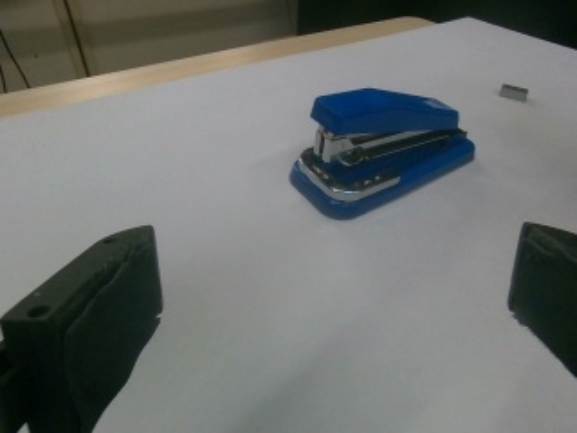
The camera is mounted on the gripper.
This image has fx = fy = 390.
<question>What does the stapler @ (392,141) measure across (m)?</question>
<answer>Close to 0.070 m.</answer>
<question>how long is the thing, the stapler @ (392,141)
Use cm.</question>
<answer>About 11.3 cm, I think.</answer>
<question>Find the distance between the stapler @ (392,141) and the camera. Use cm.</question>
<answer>Around 24.7 cm.</answer>
